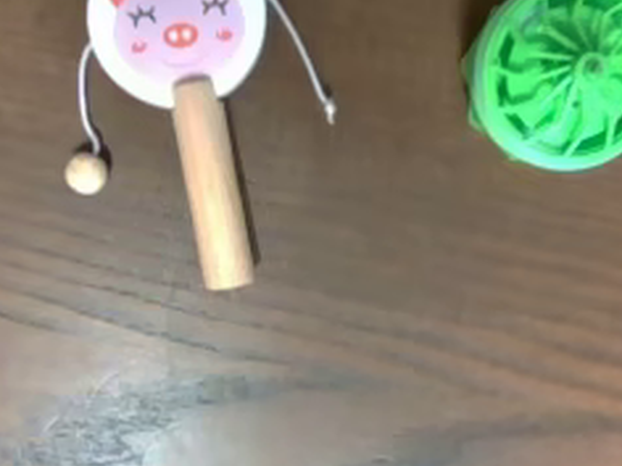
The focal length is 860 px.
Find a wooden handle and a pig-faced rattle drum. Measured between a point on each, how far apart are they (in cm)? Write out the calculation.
Wooden handle: pixel (201, 122), depth ~ 23.8 cm
Pig-faced rattle drum: pixel (177, 14), depth ~ 23.7 cm
Difference across the image ~ 3.0 cm
Depth difference = 23.8 - 23.7 = 0.1 cm
Distance = sqrt(difference across the image**2 + depth difference**2) = sqrt(3.0**2 + 0.1**2) = 3.0 cm
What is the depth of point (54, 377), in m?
0.26
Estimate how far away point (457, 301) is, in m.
0.26
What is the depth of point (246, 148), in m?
0.25
